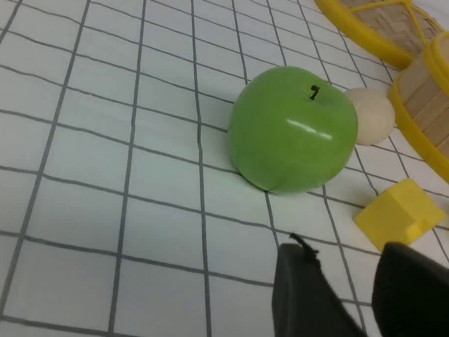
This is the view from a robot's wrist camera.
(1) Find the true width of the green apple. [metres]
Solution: roughly 0.07 m
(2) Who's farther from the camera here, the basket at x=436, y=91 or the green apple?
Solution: the basket
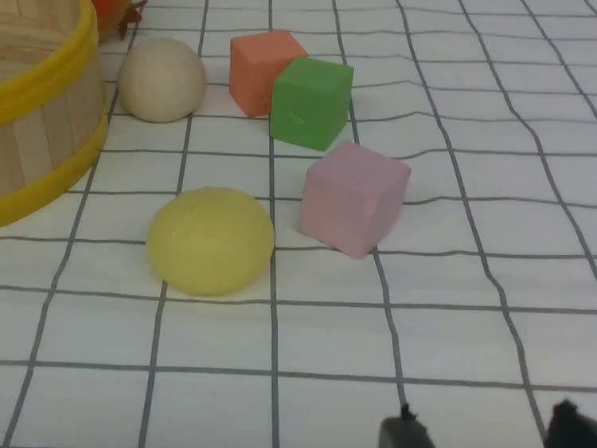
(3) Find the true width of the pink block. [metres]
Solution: roughly 0.05 m
